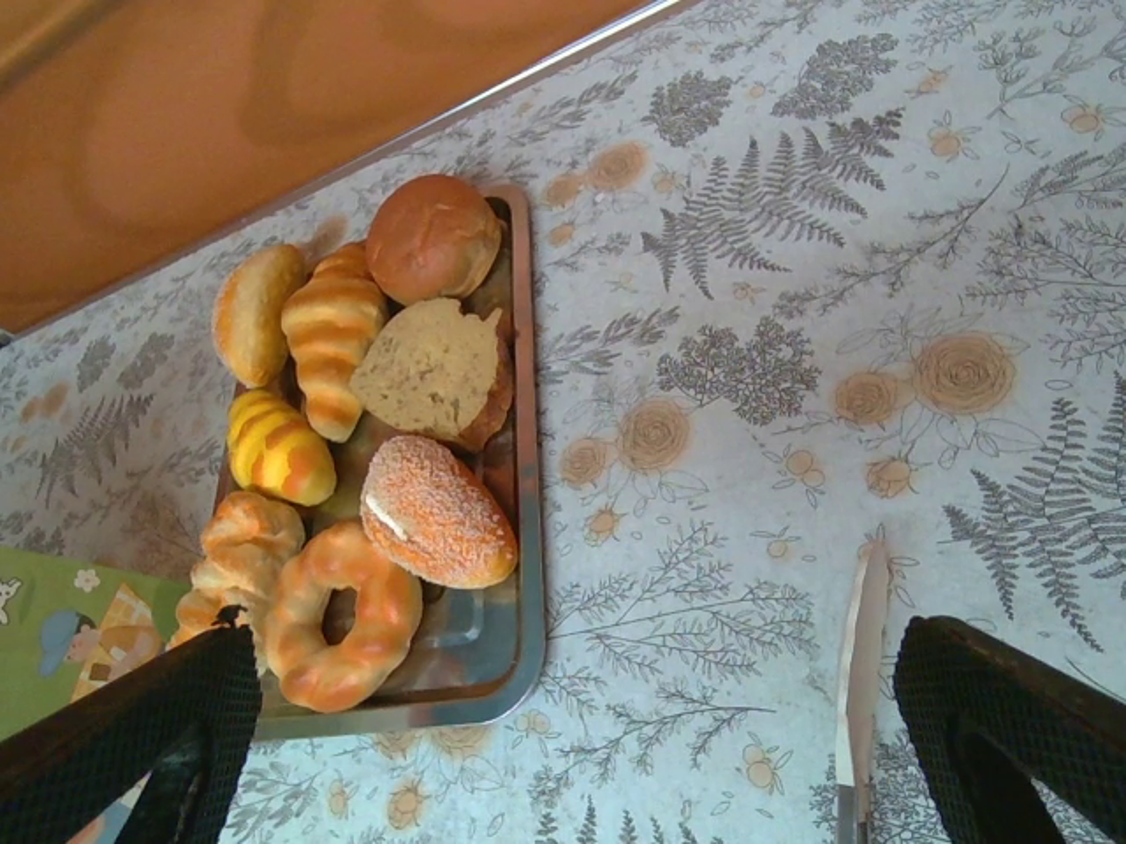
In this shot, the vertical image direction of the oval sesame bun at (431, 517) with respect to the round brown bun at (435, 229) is down.
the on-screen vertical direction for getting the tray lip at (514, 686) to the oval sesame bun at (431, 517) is up
